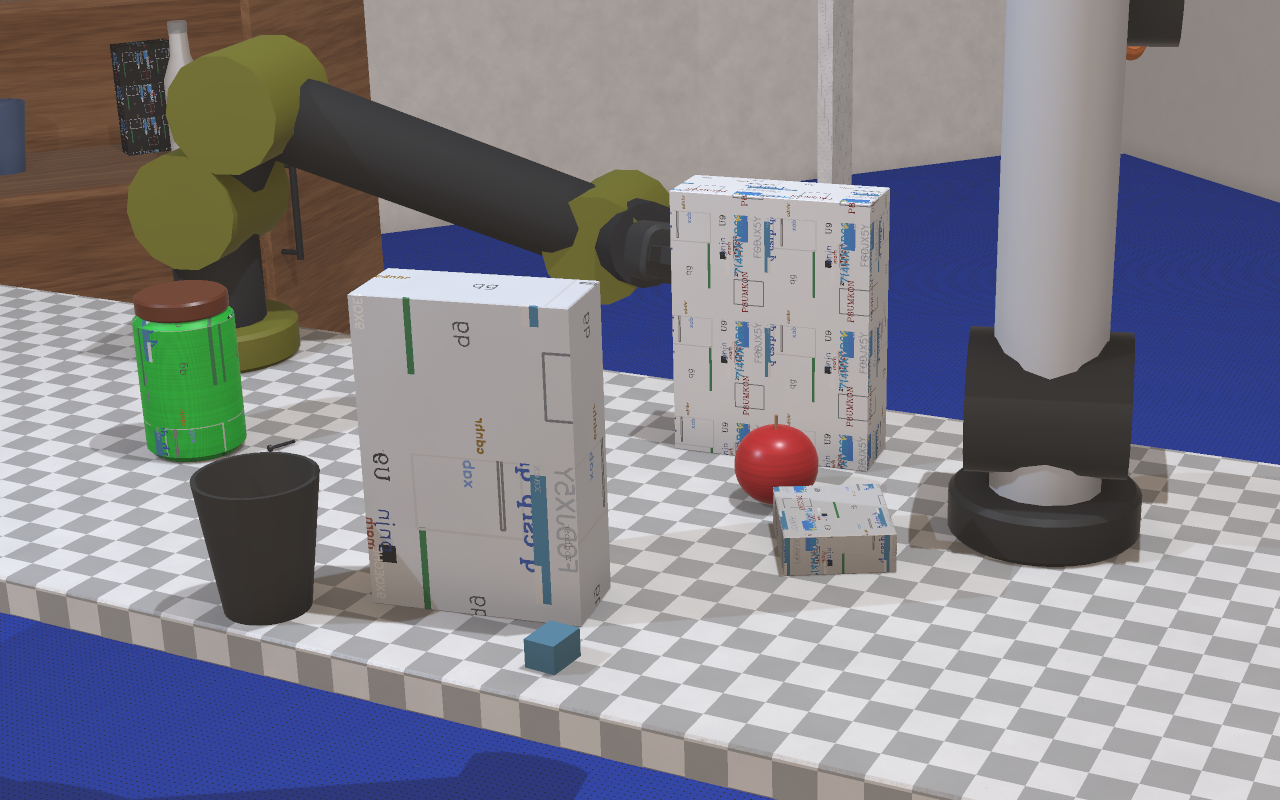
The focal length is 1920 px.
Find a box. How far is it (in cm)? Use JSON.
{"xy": [780, 314], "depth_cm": 146.4}
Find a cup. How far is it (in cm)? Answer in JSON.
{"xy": [260, 533], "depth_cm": 122.6}
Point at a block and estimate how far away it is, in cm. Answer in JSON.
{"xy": [552, 647], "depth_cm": 117.5}
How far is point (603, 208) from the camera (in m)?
1.776
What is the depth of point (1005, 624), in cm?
123.0
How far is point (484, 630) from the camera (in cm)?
124.2
